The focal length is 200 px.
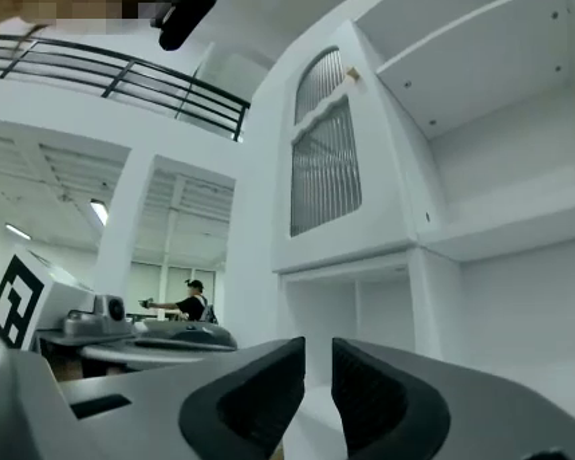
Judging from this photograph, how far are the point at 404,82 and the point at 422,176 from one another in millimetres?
193

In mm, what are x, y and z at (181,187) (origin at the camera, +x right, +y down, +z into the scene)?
(-1257, -509, 2311)

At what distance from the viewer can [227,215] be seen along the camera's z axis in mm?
3029

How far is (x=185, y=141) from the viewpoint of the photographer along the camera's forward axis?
1762 millimetres

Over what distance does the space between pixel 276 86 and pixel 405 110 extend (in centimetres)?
175.6

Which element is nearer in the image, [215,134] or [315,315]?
[315,315]

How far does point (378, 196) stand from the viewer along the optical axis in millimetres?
233

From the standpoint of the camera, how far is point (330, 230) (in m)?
0.295

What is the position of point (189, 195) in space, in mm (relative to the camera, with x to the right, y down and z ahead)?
(-1237, -441, 2490)

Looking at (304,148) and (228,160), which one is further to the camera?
(228,160)

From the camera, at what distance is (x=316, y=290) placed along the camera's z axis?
1.409 feet

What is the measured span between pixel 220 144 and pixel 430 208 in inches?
82.28

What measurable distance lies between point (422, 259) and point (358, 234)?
0.282 ft

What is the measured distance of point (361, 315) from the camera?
46.6 centimetres

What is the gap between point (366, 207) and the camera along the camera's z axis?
0.807 ft

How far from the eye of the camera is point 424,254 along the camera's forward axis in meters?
0.191

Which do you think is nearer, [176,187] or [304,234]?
[304,234]

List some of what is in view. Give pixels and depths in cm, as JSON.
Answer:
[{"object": "small knob", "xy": [353, 73], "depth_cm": 30.9}]
